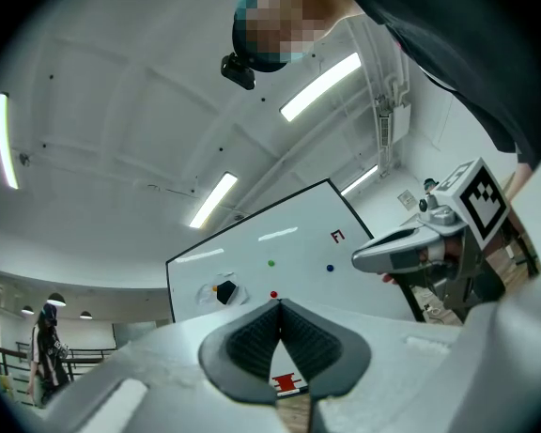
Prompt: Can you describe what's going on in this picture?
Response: A wide-angle view looks up from a gripper with dark, ribbed jaws into a bright white room with strip lights on the ceiling. A person in dark clothes leans in from the top right, near a grey handheld device with a patterned marker, and a large whiteboard stands behind. Another person is standing in the distance on the left.

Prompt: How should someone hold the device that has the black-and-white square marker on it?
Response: Grip it firmly by its handle and avoid covering or scratching the printed marker.

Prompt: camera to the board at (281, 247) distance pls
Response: 2.2 feet.

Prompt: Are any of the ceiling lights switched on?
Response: Yes, several long strip lights are glowing overhead.

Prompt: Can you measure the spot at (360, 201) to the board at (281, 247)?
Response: 14.5 feet.

